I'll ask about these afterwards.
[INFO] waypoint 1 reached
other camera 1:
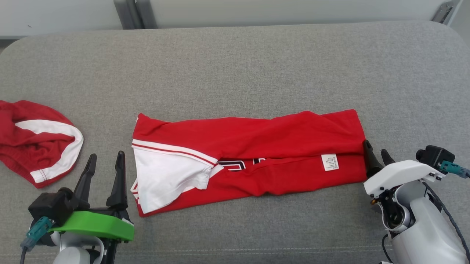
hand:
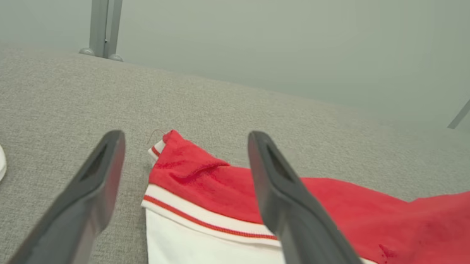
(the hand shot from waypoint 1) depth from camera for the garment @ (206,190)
0.215 m.
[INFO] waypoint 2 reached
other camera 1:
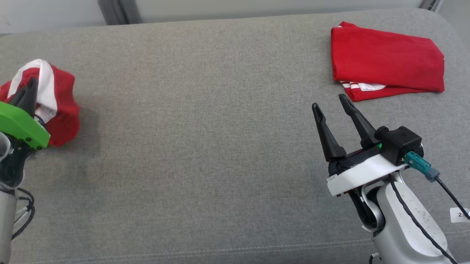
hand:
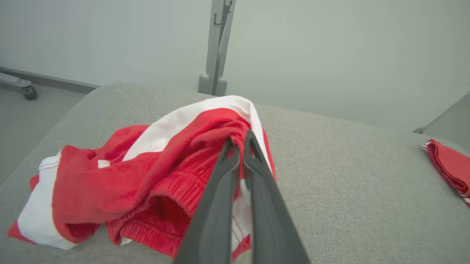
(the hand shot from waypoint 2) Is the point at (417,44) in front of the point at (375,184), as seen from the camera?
No.
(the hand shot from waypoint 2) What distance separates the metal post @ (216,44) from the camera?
0.556 m.
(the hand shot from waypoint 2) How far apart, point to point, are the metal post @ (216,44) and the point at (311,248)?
0.553 m.
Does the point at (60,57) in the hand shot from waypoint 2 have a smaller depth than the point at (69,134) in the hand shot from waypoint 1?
No.
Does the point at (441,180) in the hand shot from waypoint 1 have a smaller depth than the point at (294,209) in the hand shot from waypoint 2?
No.
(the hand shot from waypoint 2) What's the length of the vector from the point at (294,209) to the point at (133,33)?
0.630 m.
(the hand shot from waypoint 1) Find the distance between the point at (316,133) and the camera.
0.386 m.
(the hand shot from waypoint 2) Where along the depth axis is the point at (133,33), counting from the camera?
0.533 m.
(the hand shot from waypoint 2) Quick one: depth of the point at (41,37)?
0.546 m.
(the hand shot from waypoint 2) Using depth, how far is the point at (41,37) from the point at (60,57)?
0.076 m.
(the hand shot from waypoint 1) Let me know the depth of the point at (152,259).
0.172 m.
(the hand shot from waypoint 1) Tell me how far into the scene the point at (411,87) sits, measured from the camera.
0.830 m.
